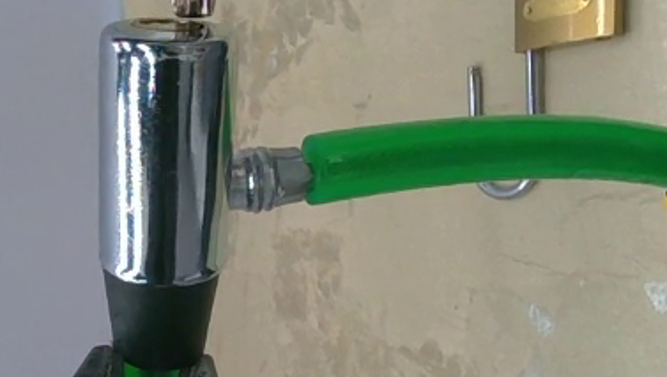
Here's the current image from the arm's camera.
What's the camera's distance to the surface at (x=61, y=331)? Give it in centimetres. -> about 74.6 cm
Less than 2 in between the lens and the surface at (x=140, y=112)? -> no
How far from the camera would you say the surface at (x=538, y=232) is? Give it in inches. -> about 17.9 in
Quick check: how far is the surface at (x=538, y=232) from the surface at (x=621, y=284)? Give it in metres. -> about 0.053 m
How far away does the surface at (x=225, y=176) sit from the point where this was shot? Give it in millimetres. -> about 119 mm
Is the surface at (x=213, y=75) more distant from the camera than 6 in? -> no
